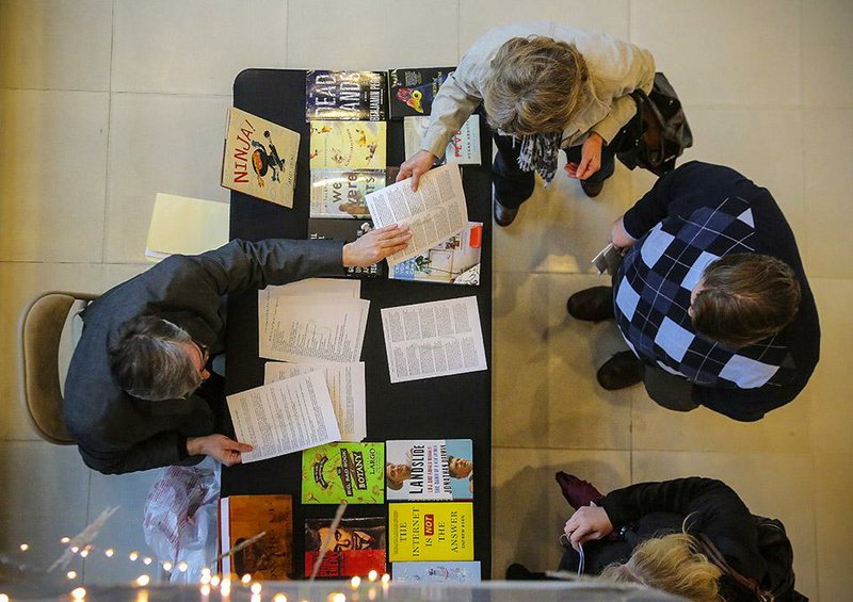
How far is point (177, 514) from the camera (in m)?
2.17
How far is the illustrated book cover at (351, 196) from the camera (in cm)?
197.9
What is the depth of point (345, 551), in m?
1.91
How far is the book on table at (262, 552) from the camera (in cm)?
189.6
